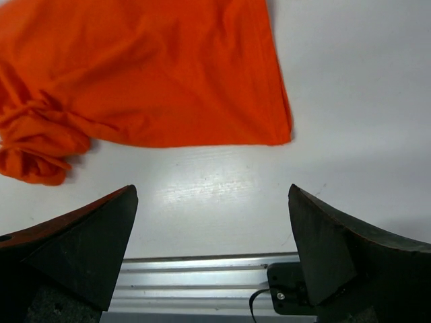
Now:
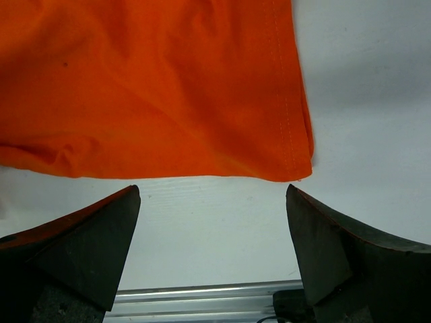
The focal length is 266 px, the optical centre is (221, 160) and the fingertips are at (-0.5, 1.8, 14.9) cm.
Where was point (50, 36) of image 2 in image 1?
[136, 48]
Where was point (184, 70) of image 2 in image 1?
[208, 69]
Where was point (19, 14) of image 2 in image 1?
[123, 37]
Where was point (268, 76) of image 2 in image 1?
[258, 71]
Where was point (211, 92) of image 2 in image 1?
[223, 82]
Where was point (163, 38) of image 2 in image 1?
[197, 49]
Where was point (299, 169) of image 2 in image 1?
[281, 137]
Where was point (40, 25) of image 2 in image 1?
[132, 41]
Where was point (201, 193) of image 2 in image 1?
[214, 161]
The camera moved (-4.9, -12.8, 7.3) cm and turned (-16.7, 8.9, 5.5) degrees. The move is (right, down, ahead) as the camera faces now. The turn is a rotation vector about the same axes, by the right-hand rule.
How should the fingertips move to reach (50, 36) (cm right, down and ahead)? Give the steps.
In image 1: (136, 48)
Lens distortion: small
With the camera's turn undone = (136, 48) rotated by (16.7, -8.9, -5.5) degrees = (46, -60)
Shift in y = -60 - 36 = -96 px
Pixels from centre = -60 - 160 = -220 px
Depth = (focal length * move down - pixels from centre * move ahead) / shift = (266 * (-12.8) - (-220) * 7.3) / (-96) = (-3404.8 - (-1606)) / (-96) = -1798.8 / (-96) = 18.7 cm
Right of the camera ≈ -12.2 cm
Down from the camera ≈ -8.8 cm
Offset = (right, down, depth) - fingertips = (-12.2, -8.8, 18.7) - (-0.5, 1.8, 14.9) = (-11.7, -10.6, 3.8) cm
Would the fingertips close on that exact spot? no
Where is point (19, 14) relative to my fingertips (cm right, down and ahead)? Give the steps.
In image 1: (123, 37)
Lens distortion: small
With the camera's turn undone = (123, 37) rotated by (16.7, -8.9, -5.5) degrees = (24, -77)
Shift in y = -77 - 14 = -91 px
Pixels from centre = -77 - 160 = -237 px
Depth = (focal length * move down - pixels from centre * move ahead) / shift = (266 * (-12.8) - (-237) * 7.3) / (-91) = (-3404.8 - (-1730.1)) / (-91) = -1674.7 / (-91) = 18.4 cm
Right of the camera ≈ -14.2 cm
Down from the camera ≈ -10.2 cm
Offset = (right, down, depth) - fingertips = (-14.2, -10.2, 18.4) - (-0.5, 1.8, 14.9) = (-13.7, -12.0, 3.5) cm
Would the fingertips close on that exact spot? no
